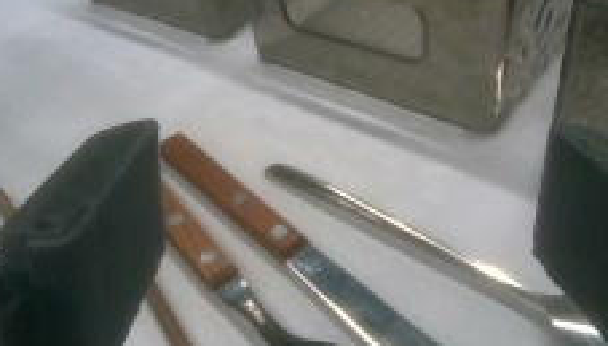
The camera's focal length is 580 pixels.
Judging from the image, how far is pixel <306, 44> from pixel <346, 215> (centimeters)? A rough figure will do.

10

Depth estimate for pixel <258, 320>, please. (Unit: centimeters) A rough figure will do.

21

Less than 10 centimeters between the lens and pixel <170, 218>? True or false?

False

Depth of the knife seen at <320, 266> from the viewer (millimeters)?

223

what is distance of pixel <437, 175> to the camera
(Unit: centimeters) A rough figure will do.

26

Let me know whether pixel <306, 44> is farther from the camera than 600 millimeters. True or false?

False

